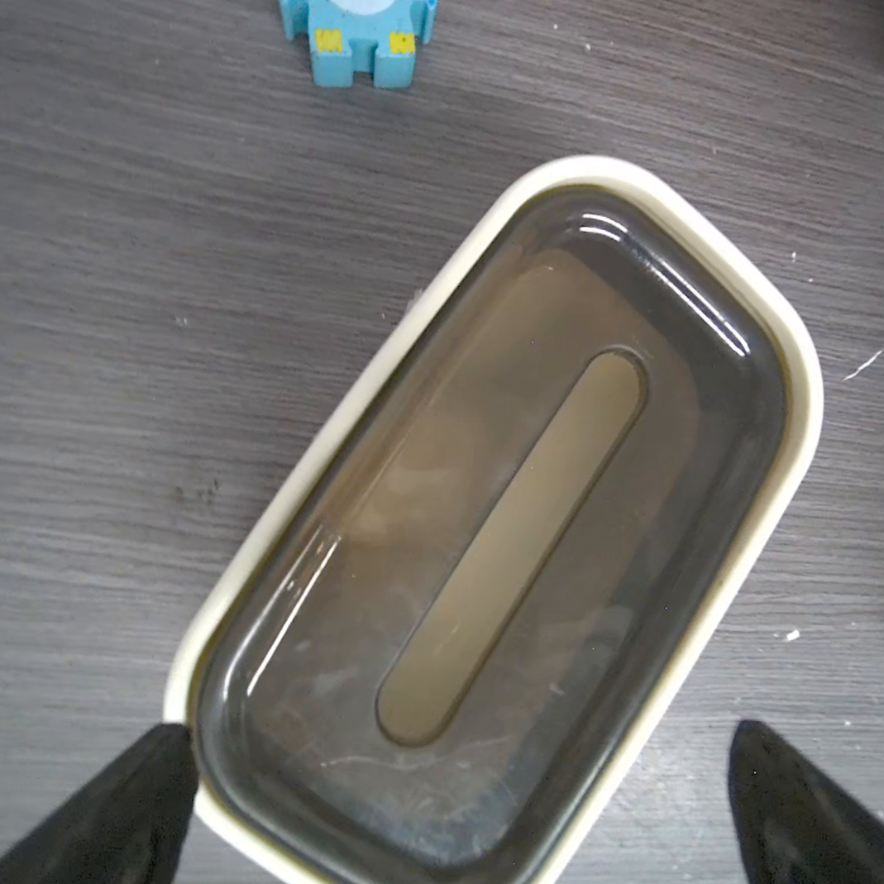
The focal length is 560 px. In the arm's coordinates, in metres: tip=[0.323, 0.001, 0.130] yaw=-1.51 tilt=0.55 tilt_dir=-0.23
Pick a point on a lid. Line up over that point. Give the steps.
Lid: at (452, 630)
Where the gripper would land: (397, 604)
Offset right in the picture ≈ 0.021 m
Offset up in the picture ≈ -0.010 m
Picture right, in the arm's axes = (cos(yaw), sin(yaw)) = (cos(-1.51), sin(-1.51)) = (0.061, -0.998)
Picture up, in the arm's axes = (-sin(yaw), cos(yaw)) = (0.998, 0.061)
Move = offset right * picture right + offset up * picture up = 0.021 * (0.061, -0.998) + (-0.010) * (0.998, 0.061) = (-0.009, -0.022) m
Target = tip + move = (0.323, 0.001) + (-0.009, -0.022) = (0.314, -0.021) m
Distance to move = sqrt((-0.009)^2 + (-0.022)^2) = 0.024 m
Lined up to begin with (within 0.02 m)? 0.024 >= 0.02, so no
